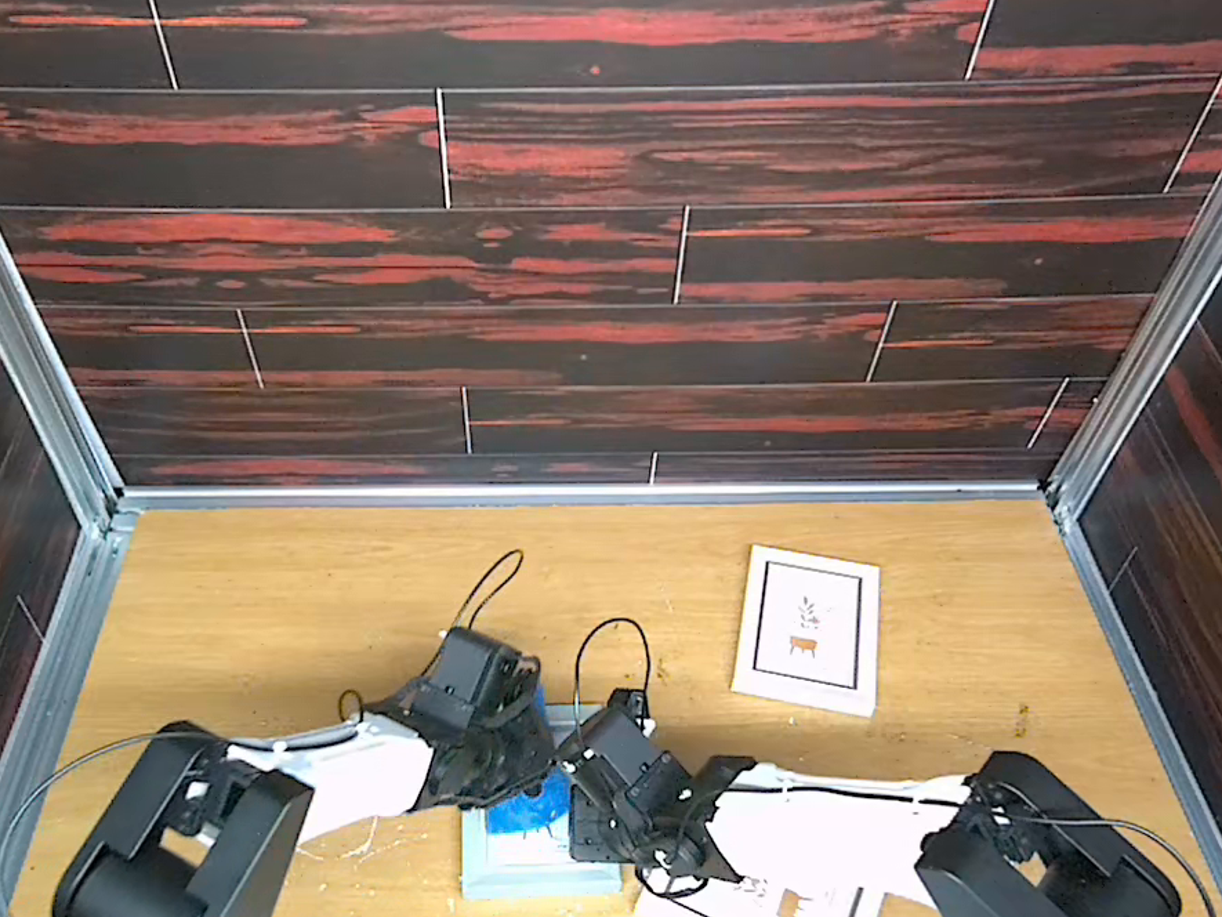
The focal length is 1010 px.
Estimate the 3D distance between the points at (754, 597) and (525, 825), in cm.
37.7
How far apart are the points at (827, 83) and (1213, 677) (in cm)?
68.3
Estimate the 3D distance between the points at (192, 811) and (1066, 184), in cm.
93.4
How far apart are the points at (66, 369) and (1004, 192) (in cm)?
98.4
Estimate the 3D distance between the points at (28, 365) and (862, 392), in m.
0.910
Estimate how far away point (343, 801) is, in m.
0.618
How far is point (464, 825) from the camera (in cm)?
93.8
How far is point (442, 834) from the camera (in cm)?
94.6
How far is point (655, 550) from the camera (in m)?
1.188
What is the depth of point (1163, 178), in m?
0.950
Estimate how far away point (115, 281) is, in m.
1.018
